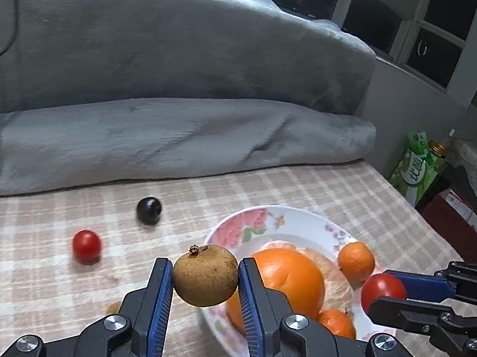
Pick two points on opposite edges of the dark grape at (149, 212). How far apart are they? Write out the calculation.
Actual span: about 2.7 cm
Endpoints: (149, 196), (149, 226)
Span in pixels = 226 - 196 = 30 px
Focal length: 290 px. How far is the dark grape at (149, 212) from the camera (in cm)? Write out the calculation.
Distance = focal length * actual span / span in pixels = 290 * 2.7 / 30 = 26.1 cm
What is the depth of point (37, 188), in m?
0.255
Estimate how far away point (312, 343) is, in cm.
6.8
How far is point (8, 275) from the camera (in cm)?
18.7
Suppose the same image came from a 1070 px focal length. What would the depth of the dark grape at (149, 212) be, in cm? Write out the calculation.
Distance = focal length * actual span / span in pixels = 1070 * 2.7 / 30 = 96.3 cm
